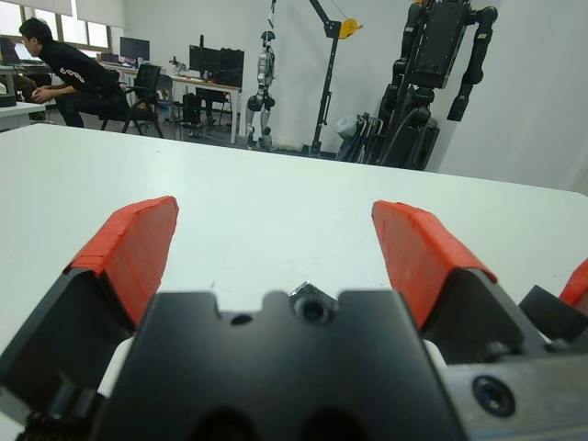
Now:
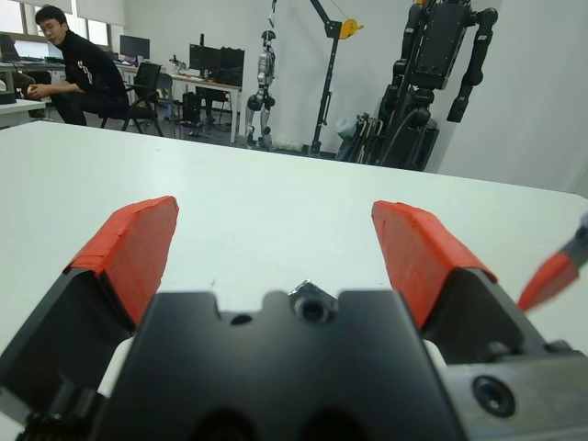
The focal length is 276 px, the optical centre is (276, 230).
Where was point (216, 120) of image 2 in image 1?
[216, 121]
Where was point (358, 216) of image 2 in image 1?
[358, 216]
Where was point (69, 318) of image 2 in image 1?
on the gripper
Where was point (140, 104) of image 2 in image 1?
[140, 105]
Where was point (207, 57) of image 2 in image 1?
[206, 58]
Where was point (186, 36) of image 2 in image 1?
[186, 37]
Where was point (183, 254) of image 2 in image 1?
[183, 255]
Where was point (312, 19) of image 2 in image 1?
[312, 19]
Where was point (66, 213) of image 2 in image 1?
[66, 215]
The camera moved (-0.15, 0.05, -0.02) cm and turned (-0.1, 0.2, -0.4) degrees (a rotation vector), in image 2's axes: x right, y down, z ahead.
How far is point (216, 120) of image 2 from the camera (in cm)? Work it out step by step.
In image 1: (216, 121)
Lens distortion: small
With the camera's turn undone = (216, 121) rotated by (0.1, -0.2, 0.4) degrees = (216, 120)
Shift in x = 216 - 216 = 0 px, too small to triangulate
Estimated depth ≈ 362.6 cm
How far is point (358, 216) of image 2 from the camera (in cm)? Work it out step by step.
In image 1: (358, 216)
Lens distortion: small
With the camera's turn undone = (358, 216) rotated by (0.1, -0.2, 0.4) degrees = (357, 216)
Shift in x = 357 - 358 = -1 px, too small to triangulate
Estimated depth ≈ 37.9 cm
